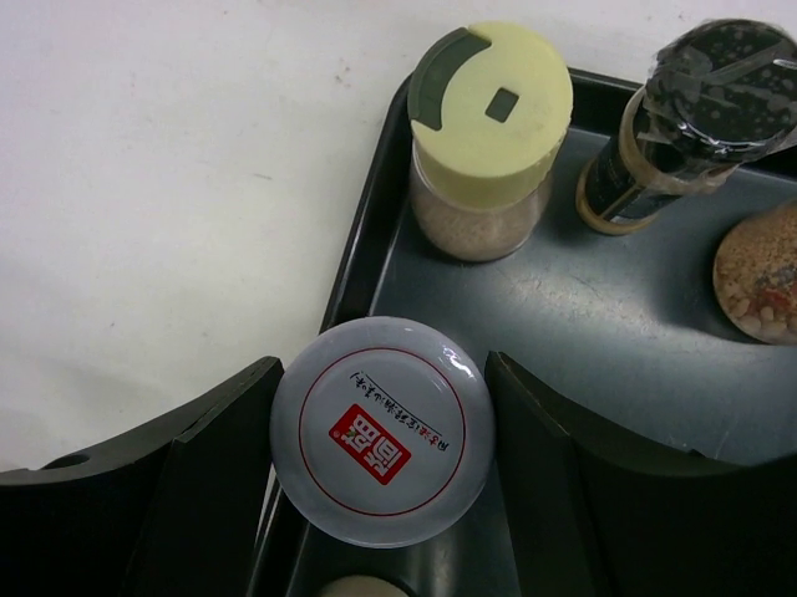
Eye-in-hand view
Between the black tray and the pale lid at (491, 87), the nearer to the camera turns out to be the pale lid.
For the pale lid at (491, 87), the width is 4.5 cm.
Measured point to point, the pale lid at (491, 87) and the black tray at (615, 320) are 14.0 cm apart.
